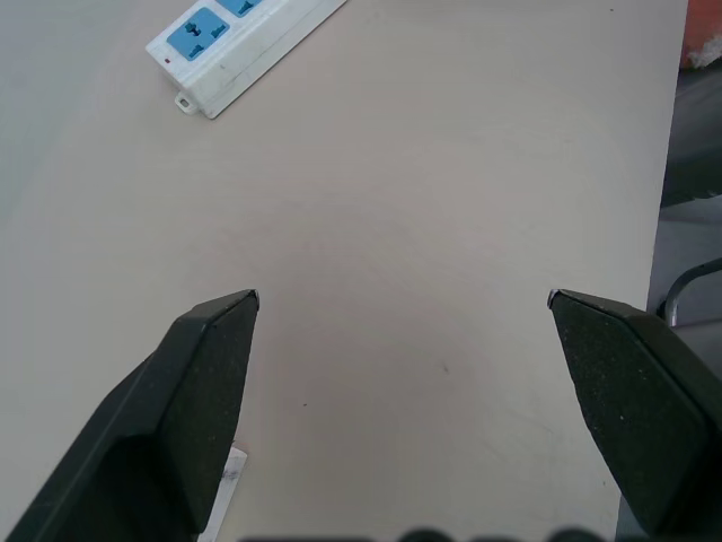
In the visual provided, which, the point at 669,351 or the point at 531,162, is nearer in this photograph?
the point at 669,351

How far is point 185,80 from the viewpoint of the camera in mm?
247

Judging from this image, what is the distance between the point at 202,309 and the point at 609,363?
0.247 feet

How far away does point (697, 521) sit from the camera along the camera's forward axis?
0.201ft

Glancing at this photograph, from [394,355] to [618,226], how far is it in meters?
0.13

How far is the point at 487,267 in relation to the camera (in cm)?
22.4

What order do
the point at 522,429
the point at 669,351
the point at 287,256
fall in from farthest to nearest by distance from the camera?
the point at 287,256 > the point at 522,429 > the point at 669,351

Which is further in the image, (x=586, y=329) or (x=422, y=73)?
(x=422, y=73)

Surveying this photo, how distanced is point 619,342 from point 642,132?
20.5cm

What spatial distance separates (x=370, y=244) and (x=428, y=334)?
0.06 m

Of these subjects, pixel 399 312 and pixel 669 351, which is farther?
pixel 399 312

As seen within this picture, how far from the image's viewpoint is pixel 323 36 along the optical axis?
29.5 centimetres

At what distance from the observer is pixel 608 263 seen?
8.36 inches

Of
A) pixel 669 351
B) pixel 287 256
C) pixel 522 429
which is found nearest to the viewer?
pixel 669 351

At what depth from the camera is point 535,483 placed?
0.607ft

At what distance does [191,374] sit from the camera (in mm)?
66

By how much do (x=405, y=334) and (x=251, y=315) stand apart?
0.13 m

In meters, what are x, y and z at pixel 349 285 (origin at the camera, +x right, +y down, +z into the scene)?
(-0.006, 0.007, 0.237)

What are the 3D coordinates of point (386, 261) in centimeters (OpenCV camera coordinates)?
(1.3, -0.6, 23.7)

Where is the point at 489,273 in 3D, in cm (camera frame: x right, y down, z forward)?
(6.4, 0.1, 22.2)

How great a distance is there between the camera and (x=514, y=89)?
25.3cm

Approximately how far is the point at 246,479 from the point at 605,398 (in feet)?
0.58

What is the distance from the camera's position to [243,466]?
0.684 ft
